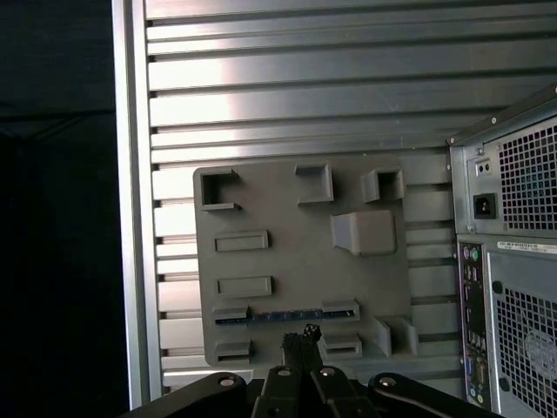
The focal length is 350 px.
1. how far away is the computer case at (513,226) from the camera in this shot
28.6 centimetres
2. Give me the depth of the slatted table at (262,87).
37.2 centimetres
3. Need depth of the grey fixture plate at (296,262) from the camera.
35.8 centimetres
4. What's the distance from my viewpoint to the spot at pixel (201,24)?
37.5 centimetres
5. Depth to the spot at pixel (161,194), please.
37.0 centimetres
